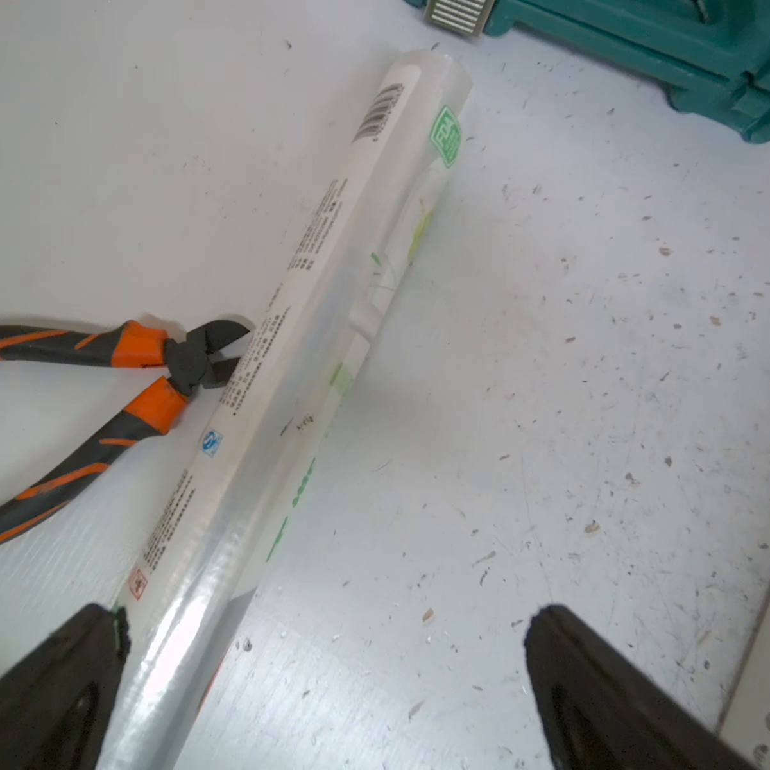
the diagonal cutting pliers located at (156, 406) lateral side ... left
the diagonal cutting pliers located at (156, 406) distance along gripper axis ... 10 centimeters
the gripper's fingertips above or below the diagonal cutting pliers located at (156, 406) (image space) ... below
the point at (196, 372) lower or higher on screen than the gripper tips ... higher
